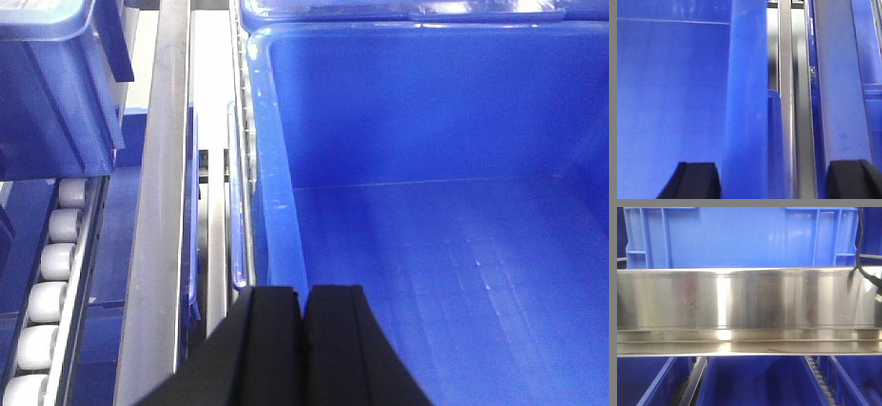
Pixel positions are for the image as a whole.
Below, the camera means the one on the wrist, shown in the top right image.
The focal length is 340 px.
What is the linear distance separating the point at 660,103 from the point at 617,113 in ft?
0.117

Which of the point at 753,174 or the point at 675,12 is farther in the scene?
the point at 675,12

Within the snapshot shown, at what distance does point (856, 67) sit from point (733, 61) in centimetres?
15.3

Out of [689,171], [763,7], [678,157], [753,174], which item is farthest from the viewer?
[678,157]

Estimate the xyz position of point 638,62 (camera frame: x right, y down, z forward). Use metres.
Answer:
(-0.099, -0.033, 0.312)

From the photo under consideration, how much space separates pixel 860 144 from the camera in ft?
0.837

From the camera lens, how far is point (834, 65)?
0.935 ft

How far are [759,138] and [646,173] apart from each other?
0.159m

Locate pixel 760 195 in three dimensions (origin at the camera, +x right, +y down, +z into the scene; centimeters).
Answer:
(0.4, 3.5, 12.5)

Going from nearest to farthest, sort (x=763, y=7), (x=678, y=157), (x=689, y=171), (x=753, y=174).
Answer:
1. (x=689, y=171)
2. (x=753, y=174)
3. (x=763, y=7)
4. (x=678, y=157)

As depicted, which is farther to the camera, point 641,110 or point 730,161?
point 641,110

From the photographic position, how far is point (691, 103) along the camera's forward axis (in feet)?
0.969

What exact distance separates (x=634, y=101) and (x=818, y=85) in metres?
0.157

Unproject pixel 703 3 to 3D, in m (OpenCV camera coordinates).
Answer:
(-0.040, -0.085, 0.303)

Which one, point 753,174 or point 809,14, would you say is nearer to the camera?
point 753,174

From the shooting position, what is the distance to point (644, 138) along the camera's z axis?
285 mm

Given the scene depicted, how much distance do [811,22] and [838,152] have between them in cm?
12.8

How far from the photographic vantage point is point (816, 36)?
0.302m

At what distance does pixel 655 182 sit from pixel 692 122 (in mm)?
54

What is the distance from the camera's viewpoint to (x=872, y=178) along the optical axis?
96mm

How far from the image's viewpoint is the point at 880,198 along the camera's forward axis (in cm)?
8.8

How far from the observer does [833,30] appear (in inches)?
11.84

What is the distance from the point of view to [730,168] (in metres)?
0.132
